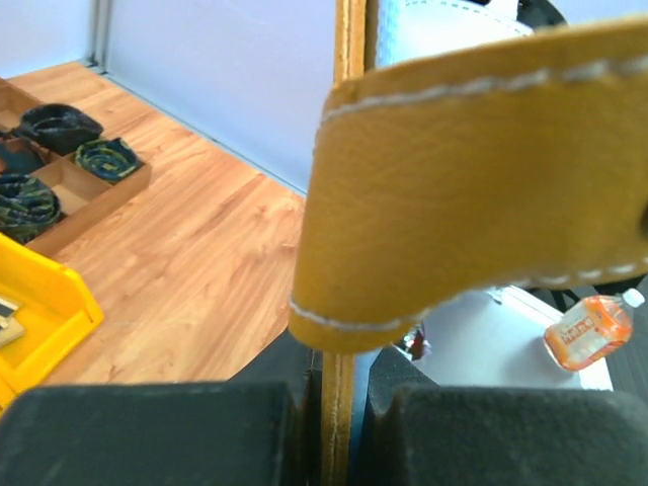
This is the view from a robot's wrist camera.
Work out how far pixel x=46, y=324 is from the camera's viewpoint. In m, please. Digits only. Answer: 0.518
Who is nearer to the camera, pixel x=186, y=71 or pixel x=390, y=296? Answer: pixel x=390, y=296
Pixel x=122, y=23 is it farther from camera than pixel x=11, y=235? Answer: yes
What's the z-distance of pixel x=388, y=368 from the camera in m? Digits only. Answer: 0.084
